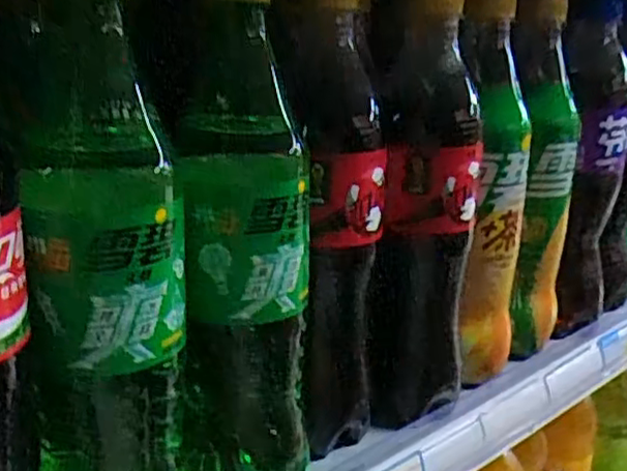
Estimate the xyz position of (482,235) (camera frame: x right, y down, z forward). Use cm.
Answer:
(9.8, 0.0, 42.0)

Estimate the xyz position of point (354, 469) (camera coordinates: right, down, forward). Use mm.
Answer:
(21, 122, 375)

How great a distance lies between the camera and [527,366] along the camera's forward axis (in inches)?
18.75

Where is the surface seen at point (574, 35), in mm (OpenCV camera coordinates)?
(165, -126, 458)

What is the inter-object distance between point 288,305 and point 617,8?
32.4cm

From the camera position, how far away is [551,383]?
49.6 centimetres

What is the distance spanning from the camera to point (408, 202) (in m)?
0.359

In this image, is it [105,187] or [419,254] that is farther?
[419,254]

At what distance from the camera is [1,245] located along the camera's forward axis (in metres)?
0.218

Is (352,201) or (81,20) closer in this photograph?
(81,20)

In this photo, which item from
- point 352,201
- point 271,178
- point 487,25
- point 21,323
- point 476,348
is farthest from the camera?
point 476,348

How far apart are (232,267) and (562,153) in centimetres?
26.3

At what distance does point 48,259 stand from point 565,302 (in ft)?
1.252

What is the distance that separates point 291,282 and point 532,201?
0.711 ft

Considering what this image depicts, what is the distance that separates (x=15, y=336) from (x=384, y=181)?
0.609 feet

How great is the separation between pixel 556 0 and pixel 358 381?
25.4 cm

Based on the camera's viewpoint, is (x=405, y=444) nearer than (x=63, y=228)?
No

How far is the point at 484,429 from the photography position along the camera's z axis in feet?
1.464

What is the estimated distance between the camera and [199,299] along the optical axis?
0.970 feet

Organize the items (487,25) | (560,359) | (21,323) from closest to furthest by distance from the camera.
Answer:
(21,323), (487,25), (560,359)

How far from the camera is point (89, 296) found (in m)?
0.247

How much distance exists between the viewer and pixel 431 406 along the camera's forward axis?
41.1 cm

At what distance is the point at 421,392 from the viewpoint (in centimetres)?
41.2
